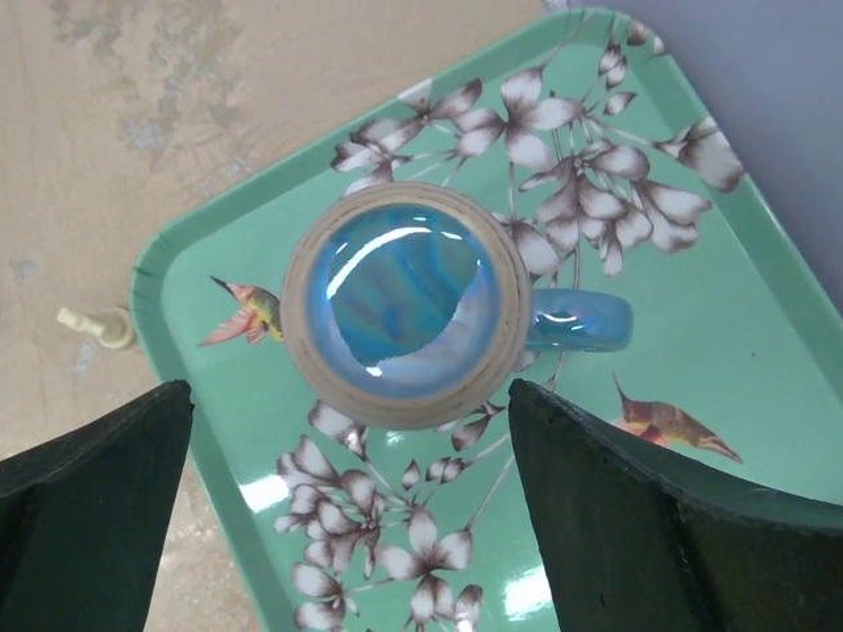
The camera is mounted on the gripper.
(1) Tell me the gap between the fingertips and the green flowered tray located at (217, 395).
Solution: 18 cm
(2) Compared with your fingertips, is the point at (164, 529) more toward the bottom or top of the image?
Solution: bottom
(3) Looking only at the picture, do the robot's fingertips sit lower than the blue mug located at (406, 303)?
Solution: yes
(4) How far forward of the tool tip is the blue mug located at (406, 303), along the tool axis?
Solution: 5 cm
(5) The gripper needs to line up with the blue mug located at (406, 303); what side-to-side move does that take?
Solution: right by 2 cm
